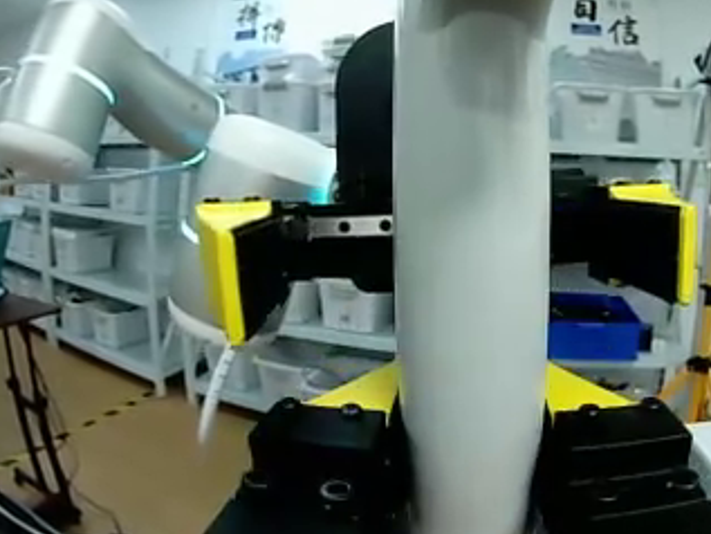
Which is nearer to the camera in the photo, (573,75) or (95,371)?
(573,75)

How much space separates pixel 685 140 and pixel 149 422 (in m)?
2.698

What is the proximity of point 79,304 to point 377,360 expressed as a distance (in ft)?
6.656

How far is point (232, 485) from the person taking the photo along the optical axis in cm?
169.4

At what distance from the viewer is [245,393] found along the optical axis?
2305 millimetres

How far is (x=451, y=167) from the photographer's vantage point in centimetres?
6.5

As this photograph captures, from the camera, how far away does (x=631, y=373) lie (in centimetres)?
187.5

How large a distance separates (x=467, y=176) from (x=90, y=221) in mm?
3665

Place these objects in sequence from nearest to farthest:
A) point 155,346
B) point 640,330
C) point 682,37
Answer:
point 640,330
point 682,37
point 155,346

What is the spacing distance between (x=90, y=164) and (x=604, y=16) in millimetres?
2426

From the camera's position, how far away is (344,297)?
2010 millimetres

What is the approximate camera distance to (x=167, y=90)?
1.607ft

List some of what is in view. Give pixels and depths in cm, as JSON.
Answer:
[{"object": "pipette", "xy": [469, 229], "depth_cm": 6.7}]

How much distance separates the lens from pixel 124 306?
2.818m

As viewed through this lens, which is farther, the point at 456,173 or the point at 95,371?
the point at 95,371

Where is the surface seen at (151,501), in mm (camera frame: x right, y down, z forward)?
(-812, 887, 1512)

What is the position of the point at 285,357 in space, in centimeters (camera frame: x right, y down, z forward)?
(-34.8, 44.0, 226.2)

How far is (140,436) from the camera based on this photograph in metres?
1.975
